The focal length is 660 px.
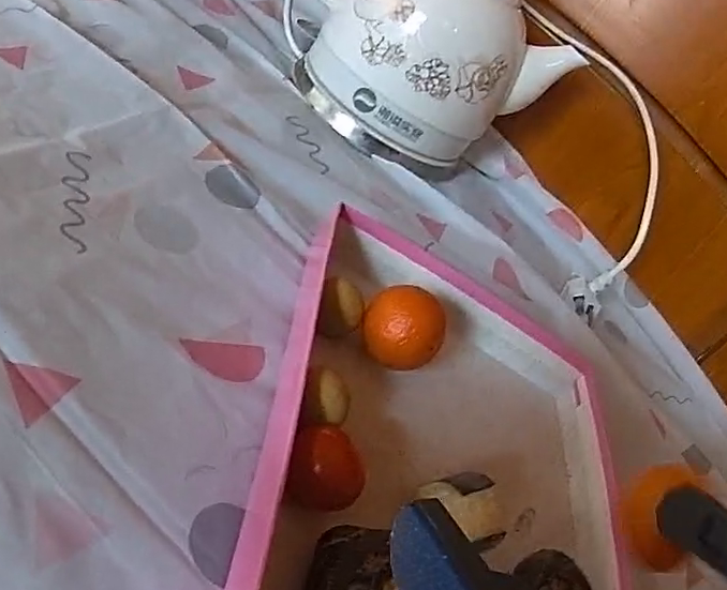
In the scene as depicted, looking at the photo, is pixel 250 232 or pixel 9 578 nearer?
pixel 9 578

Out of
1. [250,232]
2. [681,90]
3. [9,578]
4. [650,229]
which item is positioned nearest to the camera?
[9,578]

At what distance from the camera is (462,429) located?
12.20 inches

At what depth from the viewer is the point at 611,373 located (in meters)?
0.44

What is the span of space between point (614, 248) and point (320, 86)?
30.5 cm

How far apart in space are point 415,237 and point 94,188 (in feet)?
0.66

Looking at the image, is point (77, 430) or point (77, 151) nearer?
point (77, 430)

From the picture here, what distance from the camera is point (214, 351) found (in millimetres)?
250

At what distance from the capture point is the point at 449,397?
320 mm

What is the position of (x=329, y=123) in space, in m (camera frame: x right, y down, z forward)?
(-0.021, -0.127, 0.482)

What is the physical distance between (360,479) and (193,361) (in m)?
0.08

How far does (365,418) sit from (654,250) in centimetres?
40.8

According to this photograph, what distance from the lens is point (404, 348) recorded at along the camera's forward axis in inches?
11.23

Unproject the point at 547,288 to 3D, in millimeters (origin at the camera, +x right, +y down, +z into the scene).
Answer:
(127, -5, 439)

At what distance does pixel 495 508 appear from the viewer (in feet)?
0.78

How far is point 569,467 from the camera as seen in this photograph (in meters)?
0.35

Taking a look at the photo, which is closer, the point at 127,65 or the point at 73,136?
the point at 73,136

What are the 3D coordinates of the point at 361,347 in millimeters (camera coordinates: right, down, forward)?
(-1, 24, 303)

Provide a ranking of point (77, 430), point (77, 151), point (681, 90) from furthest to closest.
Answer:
1. point (681, 90)
2. point (77, 151)
3. point (77, 430)

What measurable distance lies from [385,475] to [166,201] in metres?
0.16

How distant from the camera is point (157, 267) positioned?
0.26 m

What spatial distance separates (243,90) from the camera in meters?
0.42

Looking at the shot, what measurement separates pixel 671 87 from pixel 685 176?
2.97 inches
